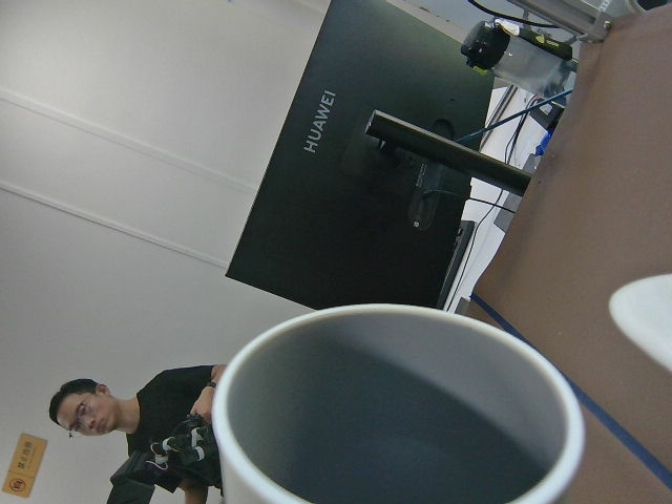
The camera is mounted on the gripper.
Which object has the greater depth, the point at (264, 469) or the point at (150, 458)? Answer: the point at (150, 458)
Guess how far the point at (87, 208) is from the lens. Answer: ~250.4 centimetres
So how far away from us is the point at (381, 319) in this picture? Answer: ~15.0 centimetres
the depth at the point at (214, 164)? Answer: ~254.4 centimetres
